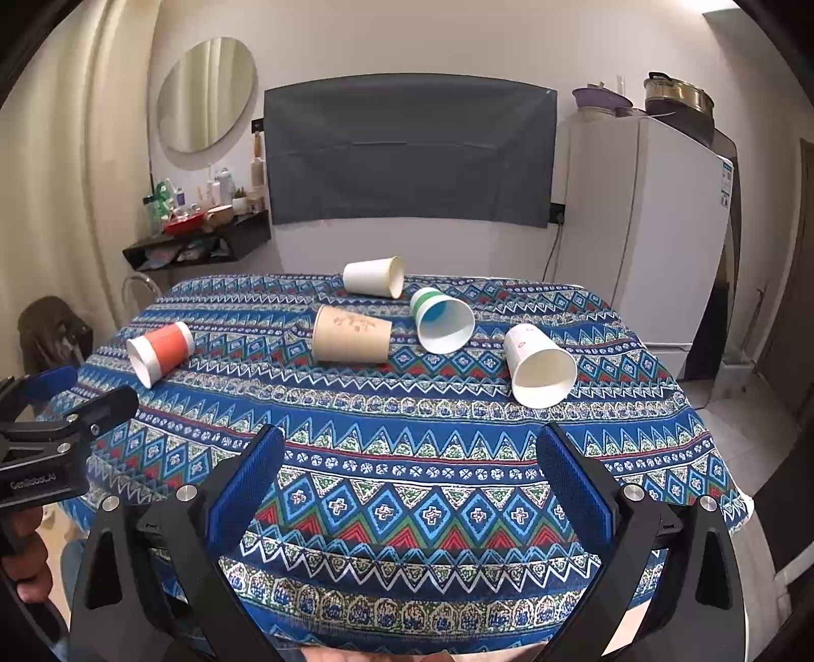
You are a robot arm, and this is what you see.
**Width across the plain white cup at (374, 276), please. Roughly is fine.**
Approximately 6 cm

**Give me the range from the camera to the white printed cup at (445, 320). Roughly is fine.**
Approximately 45 cm

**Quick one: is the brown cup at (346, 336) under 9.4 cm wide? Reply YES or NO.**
YES

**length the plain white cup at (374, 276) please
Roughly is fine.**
Approximately 11 cm

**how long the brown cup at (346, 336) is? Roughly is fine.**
Approximately 9 cm

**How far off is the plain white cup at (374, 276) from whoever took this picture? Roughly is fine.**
Approximately 51 cm

